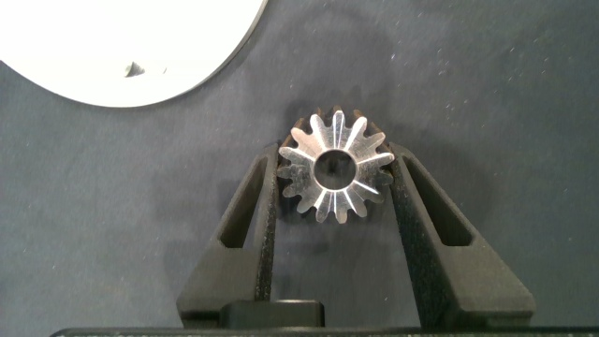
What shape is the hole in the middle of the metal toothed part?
Round
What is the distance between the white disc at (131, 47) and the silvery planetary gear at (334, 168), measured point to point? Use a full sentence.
The actual distance between the white disc at (131, 47) and the silvery planetary gear at (334, 168) is close to 9.5 cm.
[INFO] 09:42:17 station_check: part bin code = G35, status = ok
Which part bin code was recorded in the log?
The part bin code recorded was G35.
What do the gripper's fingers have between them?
A silver gear
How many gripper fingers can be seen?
Two gripper fingers can be seen.
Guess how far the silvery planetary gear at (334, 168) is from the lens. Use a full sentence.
The camera's distance to the silvery planetary gear at (334, 168) comes out to 11.9 cm.
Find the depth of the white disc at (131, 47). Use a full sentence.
From the lens, the white disc at (131, 47) is about 12.2 cm away.
